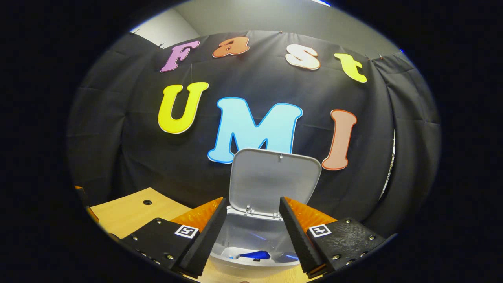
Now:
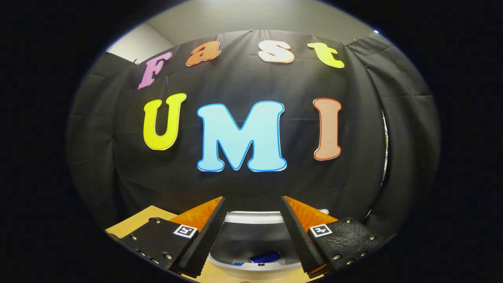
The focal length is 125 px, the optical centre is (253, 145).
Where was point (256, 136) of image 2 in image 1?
[270, 136]
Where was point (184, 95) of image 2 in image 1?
[206, 84]
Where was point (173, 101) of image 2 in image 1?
[195, 89]
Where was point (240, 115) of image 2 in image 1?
[259, 112]
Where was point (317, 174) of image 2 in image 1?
[321, 182]
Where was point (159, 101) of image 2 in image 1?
[180, 86]
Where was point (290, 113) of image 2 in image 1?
[307, 118]
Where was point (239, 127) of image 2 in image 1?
[256, 124]
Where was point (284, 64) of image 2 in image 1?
[309, 70]
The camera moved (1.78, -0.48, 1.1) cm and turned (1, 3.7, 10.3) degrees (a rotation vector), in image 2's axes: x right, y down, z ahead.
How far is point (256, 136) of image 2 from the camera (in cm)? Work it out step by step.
Match in image 1: (270, 136)
Lens distortion: small
With the camera's turn undone = (270, 136) rotated by (-1, -3.7, -10.3) degrees = (260, 136)
Parallax in x = 260 − 256 = 4 px, too small to triangulate
Depth ≈ 44.5 cm
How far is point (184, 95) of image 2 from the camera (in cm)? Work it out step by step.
Match in image 1: (206, 84)
Lens distortion: too large to triangulate
Depth ≈ 47.2 cm
